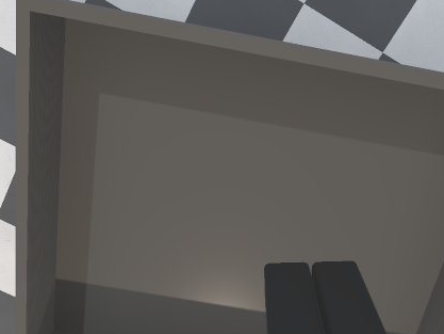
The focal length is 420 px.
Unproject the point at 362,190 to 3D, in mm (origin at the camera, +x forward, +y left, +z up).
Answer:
(210, -72, -12)

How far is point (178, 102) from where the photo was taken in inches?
7.94

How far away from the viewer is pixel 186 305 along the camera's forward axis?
0.241 meters

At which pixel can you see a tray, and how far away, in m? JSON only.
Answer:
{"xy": [242, 188], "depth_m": 0.214}

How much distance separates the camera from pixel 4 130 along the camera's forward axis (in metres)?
0.216

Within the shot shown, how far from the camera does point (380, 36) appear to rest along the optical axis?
187mm

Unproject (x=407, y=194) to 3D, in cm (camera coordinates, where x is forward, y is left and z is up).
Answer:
(20.9, -9.5, -1.4)

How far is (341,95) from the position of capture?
0.195 m

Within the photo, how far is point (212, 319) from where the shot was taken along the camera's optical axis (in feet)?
0.796

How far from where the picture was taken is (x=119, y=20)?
161mm

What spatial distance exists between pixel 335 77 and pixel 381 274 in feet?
0.367

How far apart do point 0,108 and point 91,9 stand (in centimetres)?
8.5

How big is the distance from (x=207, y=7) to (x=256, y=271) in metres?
0.138

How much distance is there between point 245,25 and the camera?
191 mm
